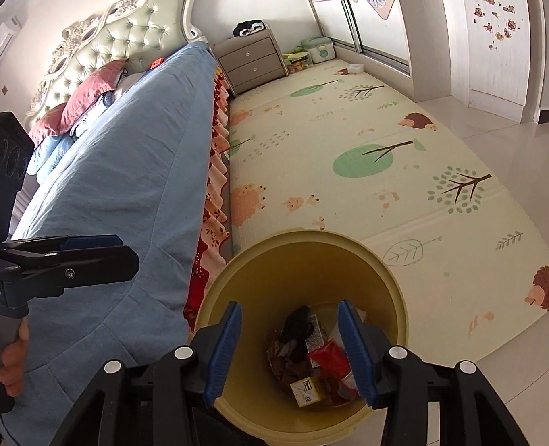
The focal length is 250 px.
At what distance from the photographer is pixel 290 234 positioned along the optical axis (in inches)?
14.60

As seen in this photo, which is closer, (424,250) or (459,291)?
(459,291)

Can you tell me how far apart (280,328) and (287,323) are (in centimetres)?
2.3

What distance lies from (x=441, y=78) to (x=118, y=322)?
137.4 cm

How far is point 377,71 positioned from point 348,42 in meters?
0.42

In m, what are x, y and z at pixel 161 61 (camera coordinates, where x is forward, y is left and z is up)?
(1.256, 0.756, 1.082)

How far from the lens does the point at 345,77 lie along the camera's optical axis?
49.54 inches

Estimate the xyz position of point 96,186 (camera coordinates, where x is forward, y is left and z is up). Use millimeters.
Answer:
(303, 270, 62)

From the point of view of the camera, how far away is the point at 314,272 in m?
0.42

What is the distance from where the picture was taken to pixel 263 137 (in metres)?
1.11

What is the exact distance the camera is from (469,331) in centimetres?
37.4

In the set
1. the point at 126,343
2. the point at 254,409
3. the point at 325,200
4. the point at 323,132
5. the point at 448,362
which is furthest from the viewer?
the point at 323,132

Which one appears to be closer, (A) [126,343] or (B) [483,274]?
(A) [126,343]

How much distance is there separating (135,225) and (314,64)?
1.81 m

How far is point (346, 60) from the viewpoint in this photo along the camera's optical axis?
143.6 cm

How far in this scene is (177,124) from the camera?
622 mm

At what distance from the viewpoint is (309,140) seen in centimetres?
96.7

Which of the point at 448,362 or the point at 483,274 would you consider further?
the point at 483,274

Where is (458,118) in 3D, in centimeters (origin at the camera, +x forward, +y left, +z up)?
(76.4, -76.3, 46.8)

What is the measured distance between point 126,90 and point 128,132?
1345 mm

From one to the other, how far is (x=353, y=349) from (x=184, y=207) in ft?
1.58

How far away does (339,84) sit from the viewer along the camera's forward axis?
4.008 ft

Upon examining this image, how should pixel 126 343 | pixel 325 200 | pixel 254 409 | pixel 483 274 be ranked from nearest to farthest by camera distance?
pixel 126 343 → pixel 254 409 → pixel 483 274 → pixel 325 200
